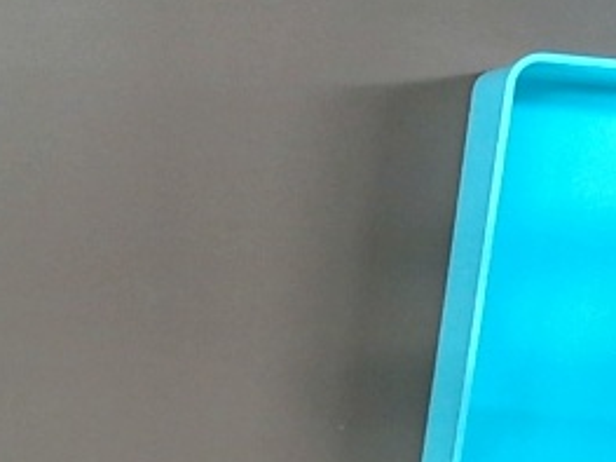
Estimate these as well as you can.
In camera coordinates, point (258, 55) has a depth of 50.9 cm.
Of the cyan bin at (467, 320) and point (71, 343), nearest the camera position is the cyan bin at (467, 320).
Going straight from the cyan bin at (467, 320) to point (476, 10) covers 17.8 cm.
